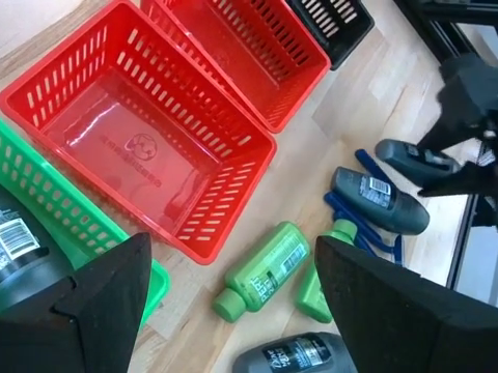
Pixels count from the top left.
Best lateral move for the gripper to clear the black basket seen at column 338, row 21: left.
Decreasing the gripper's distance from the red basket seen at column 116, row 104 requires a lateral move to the left.
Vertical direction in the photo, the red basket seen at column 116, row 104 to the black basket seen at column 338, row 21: up.
